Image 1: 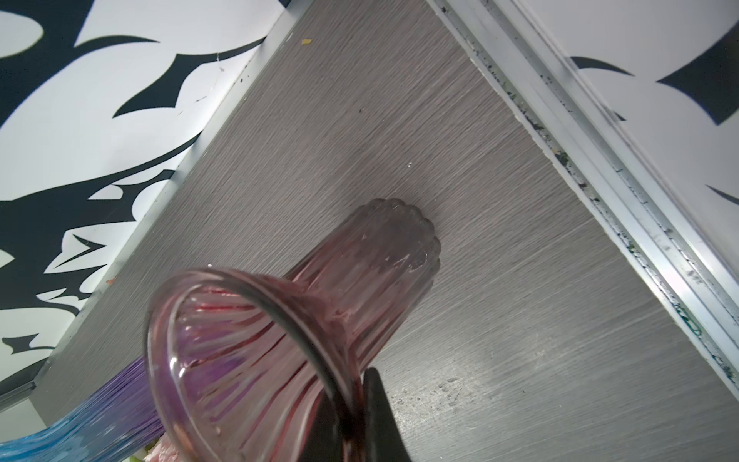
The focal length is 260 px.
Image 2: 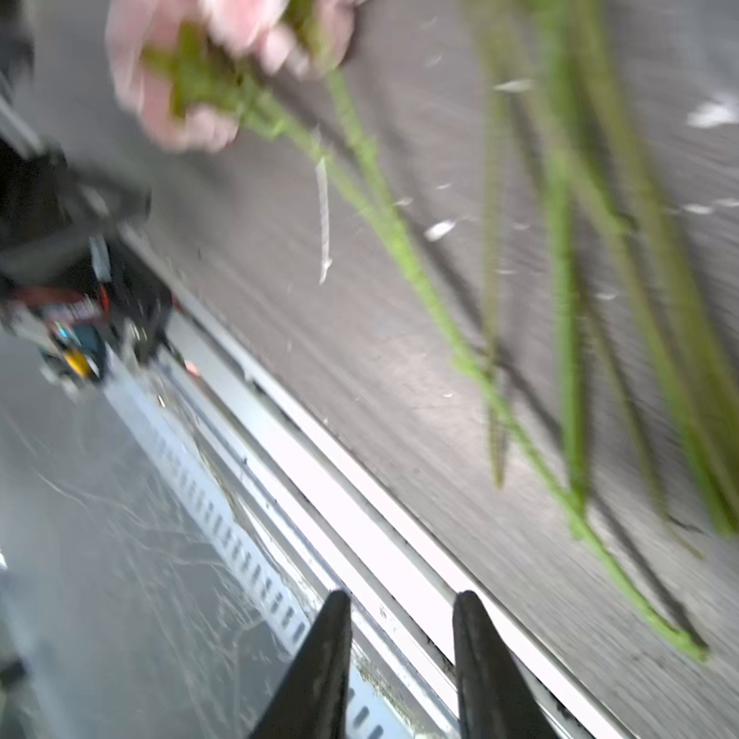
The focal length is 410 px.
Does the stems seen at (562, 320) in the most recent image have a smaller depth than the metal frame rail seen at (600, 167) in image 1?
Yes.
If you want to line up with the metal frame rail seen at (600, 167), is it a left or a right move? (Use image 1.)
right
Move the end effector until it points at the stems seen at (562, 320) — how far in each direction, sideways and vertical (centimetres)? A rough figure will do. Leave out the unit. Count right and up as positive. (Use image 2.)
7, 3
